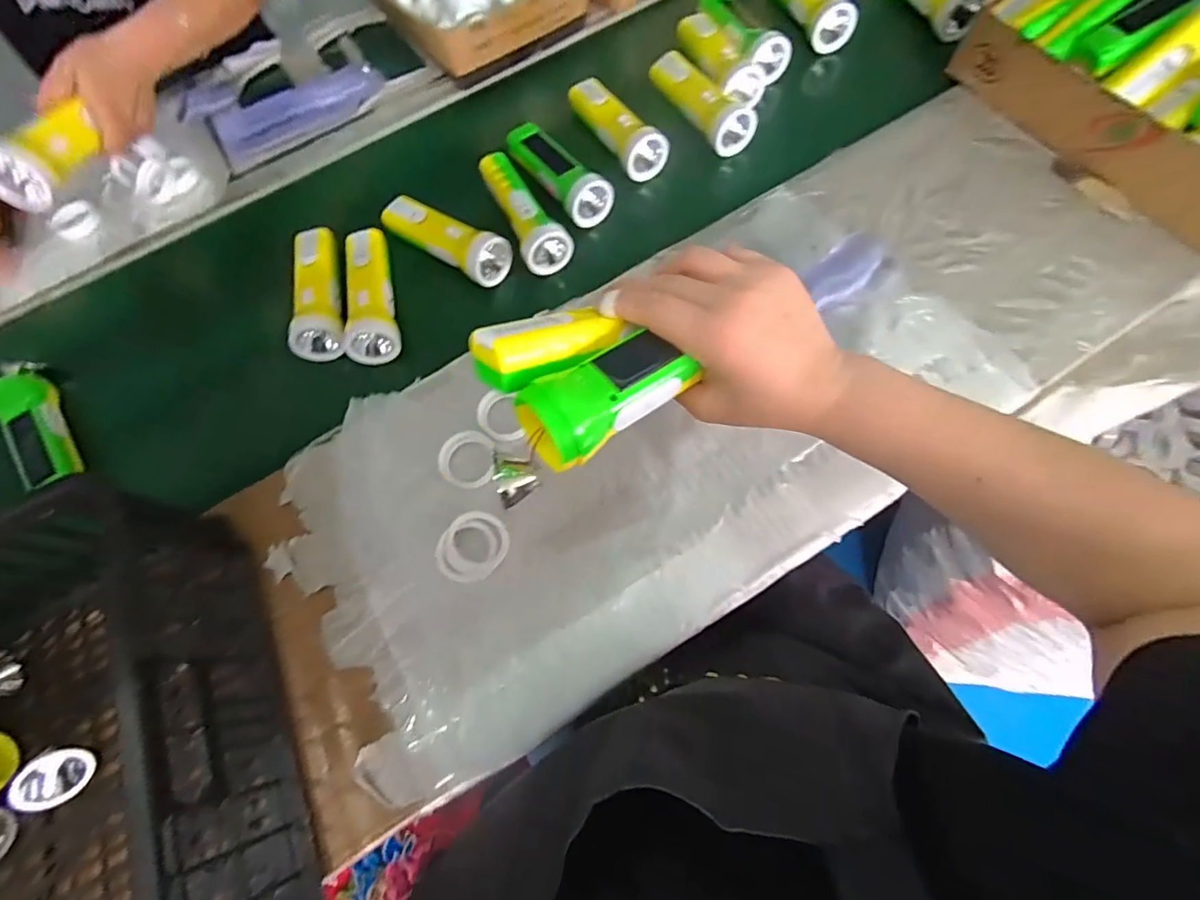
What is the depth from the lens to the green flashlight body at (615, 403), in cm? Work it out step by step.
Opposite edges: (532, 449), (680, 351)
Real span across the view ≈ 9.6 cm
Apparent span = sqrt((680 - 532)^2 + (449 - 351)^2) = 178 px
Focal length ≈ 510 px
Distance from the camera = focal length * real span / apparent span = 510 * 9.6 / 178 = 27.5 cm
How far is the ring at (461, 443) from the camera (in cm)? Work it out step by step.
Opposite edges: (466, 430), (466, 489)
Real span across the view ≈ 5.6 cm
Apparent span = 489 - 430 = 59 px
Distance from the camera = focal length * real span / apparent span = 510 * 5.6 / 59 = 48.4 cm
